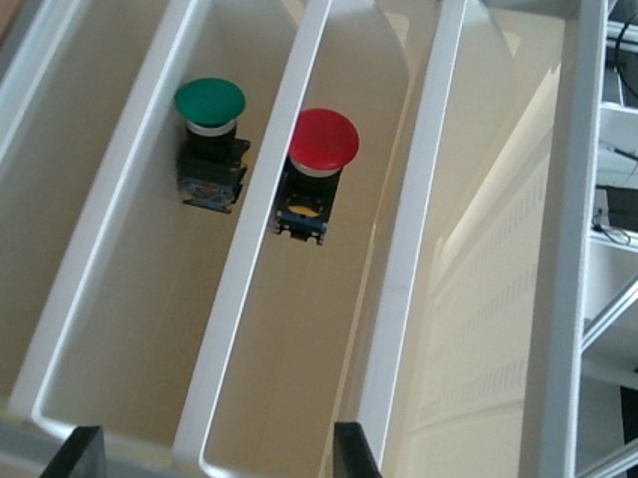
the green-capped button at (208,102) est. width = 3.7 cm
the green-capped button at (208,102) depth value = 32.0 cm
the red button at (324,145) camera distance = 29.5 cm
